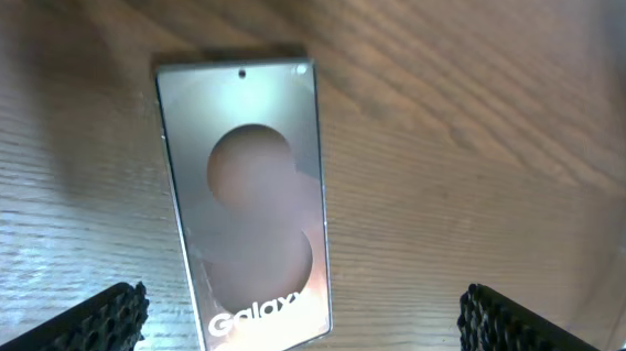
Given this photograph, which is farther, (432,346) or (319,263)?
(432,346)

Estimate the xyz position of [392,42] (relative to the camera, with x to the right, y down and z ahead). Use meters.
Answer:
(0.047, -0.079, 0.213)

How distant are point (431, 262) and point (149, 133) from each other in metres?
0.215

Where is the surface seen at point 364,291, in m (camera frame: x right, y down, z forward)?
(0.034, 0.078, 0.242)

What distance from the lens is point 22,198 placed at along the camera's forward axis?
0.137m

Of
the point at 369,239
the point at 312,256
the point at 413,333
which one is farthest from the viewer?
the point at 413,333

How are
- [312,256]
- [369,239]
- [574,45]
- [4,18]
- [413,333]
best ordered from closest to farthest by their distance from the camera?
[4,18], [312,256], [369,239], [413,333], [574,45]

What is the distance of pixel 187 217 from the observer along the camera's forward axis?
163mm

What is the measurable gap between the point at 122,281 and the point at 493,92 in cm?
26.9

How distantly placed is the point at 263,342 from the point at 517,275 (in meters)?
0.261

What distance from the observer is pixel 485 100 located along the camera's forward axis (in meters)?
0.265

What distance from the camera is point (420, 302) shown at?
0.274m

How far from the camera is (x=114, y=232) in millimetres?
156

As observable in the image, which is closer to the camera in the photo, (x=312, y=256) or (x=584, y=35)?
(x=312, y=256)

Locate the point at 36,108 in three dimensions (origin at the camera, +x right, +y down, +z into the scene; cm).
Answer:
(-10.6, -2.6, 13.4)

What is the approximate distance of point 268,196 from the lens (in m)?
0.182

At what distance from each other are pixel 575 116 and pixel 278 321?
0.324 metres

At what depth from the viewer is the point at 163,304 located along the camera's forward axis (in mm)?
174

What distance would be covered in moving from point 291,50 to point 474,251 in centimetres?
22.2

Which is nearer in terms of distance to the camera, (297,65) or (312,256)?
(297,65)

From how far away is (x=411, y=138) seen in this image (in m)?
0.236

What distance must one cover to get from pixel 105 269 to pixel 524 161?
0.315 m

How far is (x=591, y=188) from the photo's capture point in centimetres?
37.8
